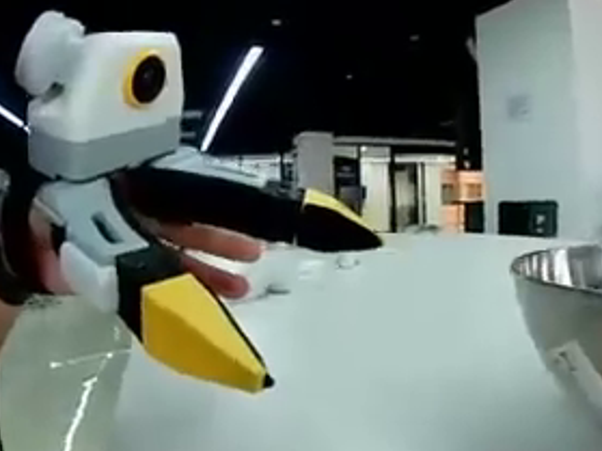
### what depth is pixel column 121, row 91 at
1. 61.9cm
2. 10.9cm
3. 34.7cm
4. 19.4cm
4

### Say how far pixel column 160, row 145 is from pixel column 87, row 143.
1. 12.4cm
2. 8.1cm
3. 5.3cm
3

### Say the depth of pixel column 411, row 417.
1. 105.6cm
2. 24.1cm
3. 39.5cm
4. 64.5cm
2

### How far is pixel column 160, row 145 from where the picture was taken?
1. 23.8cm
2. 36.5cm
1

